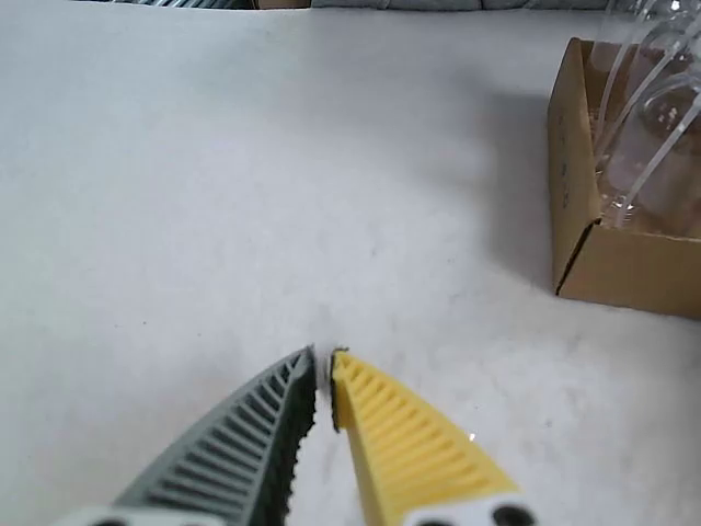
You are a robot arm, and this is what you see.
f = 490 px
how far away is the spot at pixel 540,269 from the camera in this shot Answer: 28.3 centimeters
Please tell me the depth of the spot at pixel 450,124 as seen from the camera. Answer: 36.5 centimeters
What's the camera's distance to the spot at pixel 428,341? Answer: 25.3 centimeters
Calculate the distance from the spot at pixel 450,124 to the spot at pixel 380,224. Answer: 11.3 centimeters
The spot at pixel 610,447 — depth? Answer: 21.9 centimeters
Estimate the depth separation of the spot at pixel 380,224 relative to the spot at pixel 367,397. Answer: 19.1 centimeters
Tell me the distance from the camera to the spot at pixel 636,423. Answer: 22.5 centimeters
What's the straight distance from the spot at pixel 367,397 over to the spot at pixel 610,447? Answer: 16.0 centimeters
